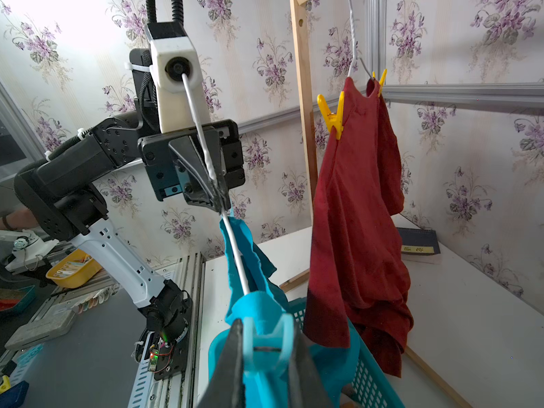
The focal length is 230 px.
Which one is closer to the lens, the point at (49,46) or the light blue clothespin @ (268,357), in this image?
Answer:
the light blue clothespin @ (268,357)
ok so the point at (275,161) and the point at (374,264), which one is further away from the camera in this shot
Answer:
the point at (275,161)
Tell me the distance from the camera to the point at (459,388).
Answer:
39.8 cm
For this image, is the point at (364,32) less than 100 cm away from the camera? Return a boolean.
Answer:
true
